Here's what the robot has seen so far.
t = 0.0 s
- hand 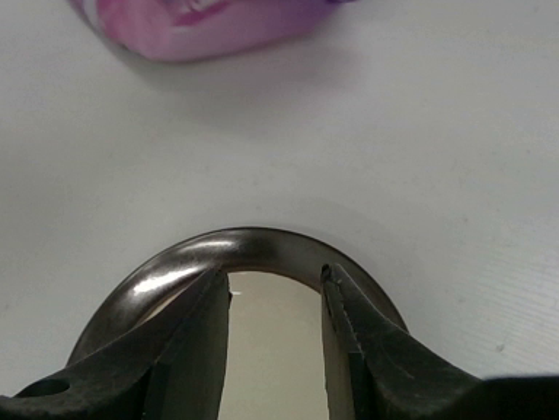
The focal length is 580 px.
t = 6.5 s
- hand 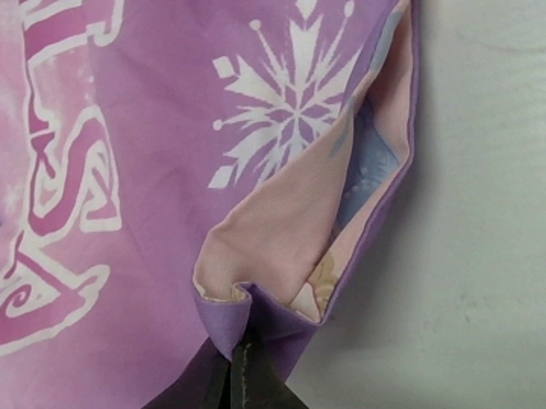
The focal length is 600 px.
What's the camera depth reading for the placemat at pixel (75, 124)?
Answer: 254 mm
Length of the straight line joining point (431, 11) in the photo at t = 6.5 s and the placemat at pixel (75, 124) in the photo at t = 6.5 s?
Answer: 154 mm
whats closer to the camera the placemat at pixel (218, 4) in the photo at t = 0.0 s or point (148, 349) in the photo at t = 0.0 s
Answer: point (148, 349) in the photo at t = 0.0 s
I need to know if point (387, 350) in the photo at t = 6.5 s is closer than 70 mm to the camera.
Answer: nope
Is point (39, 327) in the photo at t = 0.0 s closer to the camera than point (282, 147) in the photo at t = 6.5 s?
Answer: nope
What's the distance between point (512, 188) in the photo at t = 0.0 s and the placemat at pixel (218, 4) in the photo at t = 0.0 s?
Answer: 238 mm
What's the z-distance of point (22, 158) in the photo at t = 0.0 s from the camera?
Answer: 497 mm
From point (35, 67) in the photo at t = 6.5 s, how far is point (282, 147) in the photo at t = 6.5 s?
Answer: 148 mm
